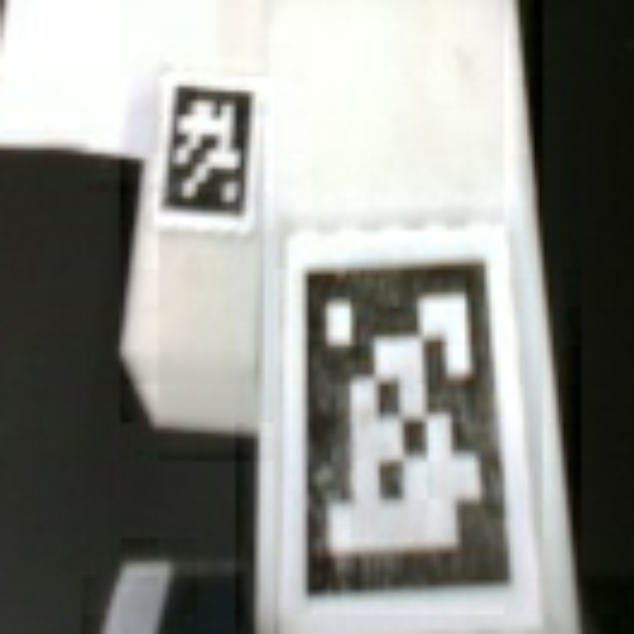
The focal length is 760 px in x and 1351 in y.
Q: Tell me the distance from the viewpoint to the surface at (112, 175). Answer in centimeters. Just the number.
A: 21.5
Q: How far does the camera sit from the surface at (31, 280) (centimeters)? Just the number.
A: 21.0
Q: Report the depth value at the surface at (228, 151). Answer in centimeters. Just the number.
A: 18.1
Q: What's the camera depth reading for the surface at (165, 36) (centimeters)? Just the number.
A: 18.9
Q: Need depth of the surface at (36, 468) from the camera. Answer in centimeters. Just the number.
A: 19.8
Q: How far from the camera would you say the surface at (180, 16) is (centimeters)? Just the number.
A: 19.0
